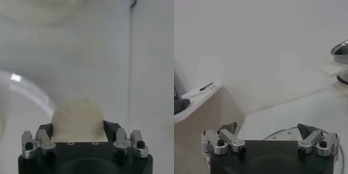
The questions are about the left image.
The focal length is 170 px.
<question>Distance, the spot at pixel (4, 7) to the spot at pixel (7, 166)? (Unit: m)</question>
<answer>0.333 m or so.</answer>
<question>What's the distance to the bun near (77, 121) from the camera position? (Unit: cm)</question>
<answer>22.3 cm from the camera.</answer>
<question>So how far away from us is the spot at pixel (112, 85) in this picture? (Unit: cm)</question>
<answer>Roughly 46.8 cm.</answer>
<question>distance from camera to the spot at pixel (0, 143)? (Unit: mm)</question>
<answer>Somewhere near 325 mm.</answer>
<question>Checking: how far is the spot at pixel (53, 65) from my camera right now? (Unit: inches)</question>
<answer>15.5 in, roughly.</answer>
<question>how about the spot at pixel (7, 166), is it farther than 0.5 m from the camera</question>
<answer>no</answer>
